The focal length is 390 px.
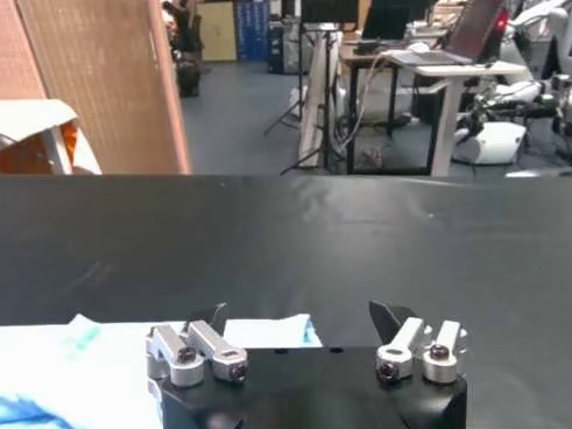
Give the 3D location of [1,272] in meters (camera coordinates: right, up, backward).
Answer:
(-0.300, -0.061, -0.397)

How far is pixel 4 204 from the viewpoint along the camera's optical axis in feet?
1.76

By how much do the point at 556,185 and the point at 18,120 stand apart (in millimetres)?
1201

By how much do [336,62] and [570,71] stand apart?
1158mm

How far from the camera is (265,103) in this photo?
452.0 cm

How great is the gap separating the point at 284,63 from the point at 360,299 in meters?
6.04

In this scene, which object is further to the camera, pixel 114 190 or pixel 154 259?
pixel 114 190

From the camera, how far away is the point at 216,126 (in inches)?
148.52

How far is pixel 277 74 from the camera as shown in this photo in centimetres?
601.8

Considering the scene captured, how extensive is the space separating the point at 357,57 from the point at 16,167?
1674 millimetres

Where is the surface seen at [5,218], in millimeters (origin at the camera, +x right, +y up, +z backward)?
(-371, -5, -498)

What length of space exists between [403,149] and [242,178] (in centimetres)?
266.4

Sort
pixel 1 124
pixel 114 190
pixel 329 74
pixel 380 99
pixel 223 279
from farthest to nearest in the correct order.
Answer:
pixel 380 99, pixel 329 74, pixel 1 124, pixel 114 190, pixel 223 279

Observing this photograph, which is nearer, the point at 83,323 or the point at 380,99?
the point at 83,323

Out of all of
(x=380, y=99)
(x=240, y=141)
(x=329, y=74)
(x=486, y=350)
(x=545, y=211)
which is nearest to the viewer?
(x=486, y=350)

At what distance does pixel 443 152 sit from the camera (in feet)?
5.40

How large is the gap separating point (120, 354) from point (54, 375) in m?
0.04

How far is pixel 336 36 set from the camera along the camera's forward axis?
2190mm

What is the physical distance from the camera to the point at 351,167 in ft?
7.78

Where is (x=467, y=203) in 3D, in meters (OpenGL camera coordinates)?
(0.233, 0.014, -0.493)

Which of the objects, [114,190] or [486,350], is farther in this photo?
[114,190]

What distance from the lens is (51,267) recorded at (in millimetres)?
402

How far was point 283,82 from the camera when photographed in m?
5.46
